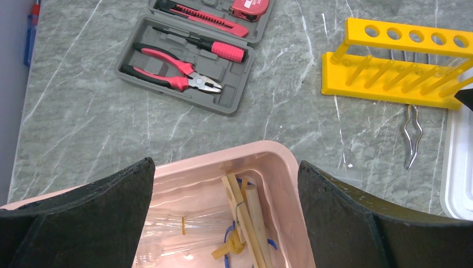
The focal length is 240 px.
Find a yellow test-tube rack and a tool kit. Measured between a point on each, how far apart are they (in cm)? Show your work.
Yellow test-tube rack: pixel (368, 77), depth ≈ 40.1 cm
Tool kit: pixel (186, 57), depth ≈ 39.4 cm
Difference across the image ≈ 30.6 cm
Depth difference = 40.1 - 39.4 = 0.7 cm
Distance = √(difference across the image² + depth difference²) = √(30.6² + 0.7²) = 30.6 cm
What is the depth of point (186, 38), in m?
0.399
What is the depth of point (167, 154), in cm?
37.1
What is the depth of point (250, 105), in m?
0.398
